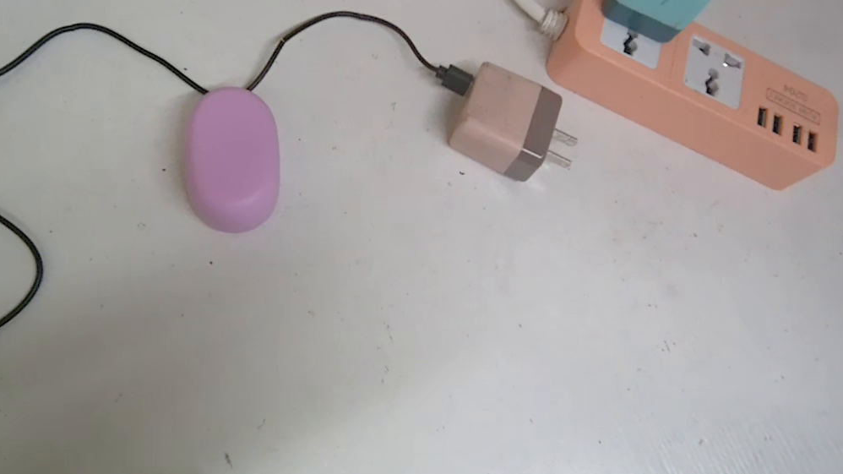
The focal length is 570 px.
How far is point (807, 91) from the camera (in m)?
0.31
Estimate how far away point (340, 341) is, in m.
0.25
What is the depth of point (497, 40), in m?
0.32
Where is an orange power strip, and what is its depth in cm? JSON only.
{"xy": [700, 89], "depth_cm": 29.6}
